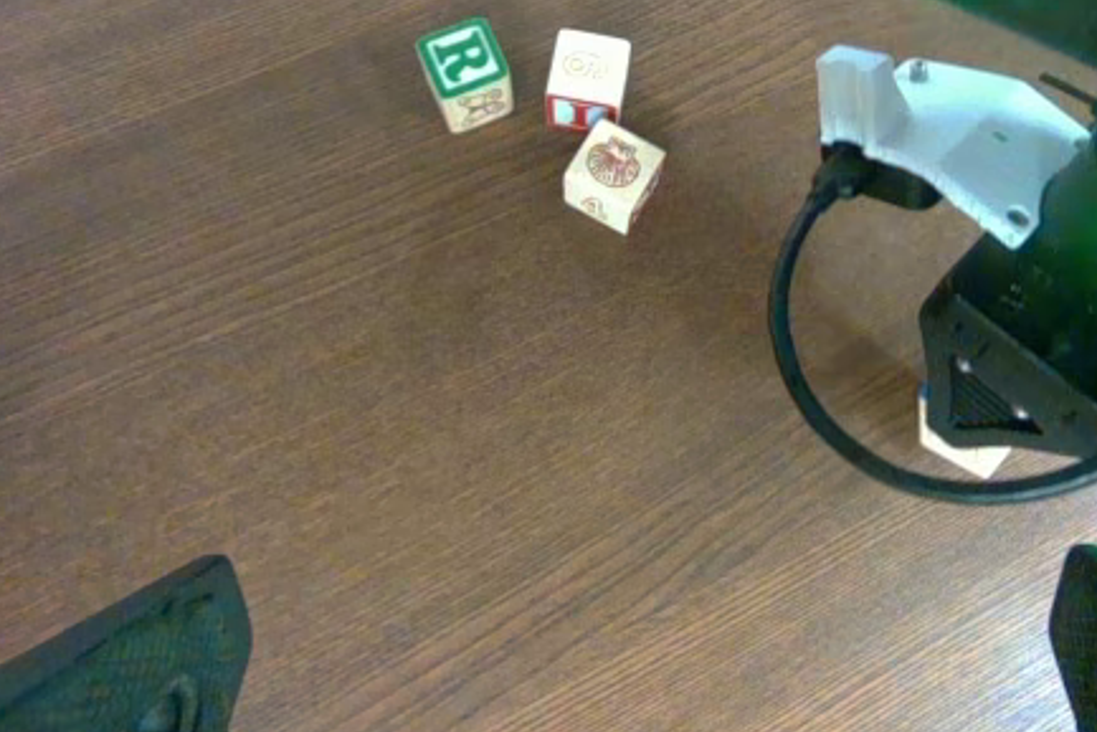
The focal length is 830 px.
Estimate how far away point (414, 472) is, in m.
0.318
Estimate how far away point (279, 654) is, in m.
0.298
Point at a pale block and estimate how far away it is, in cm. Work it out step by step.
Position in the image: (611, 178)
Edges: (591, 217), (635, 134)
Size in the image = √((635 - 591)² + (217 - 134)²) = 94 px
Actual size ≈ 3.8 cm
Depth = focal length × actual size / size in the image = 830 × 3.8 / 94 = 33.6 cm
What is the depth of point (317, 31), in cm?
36.0
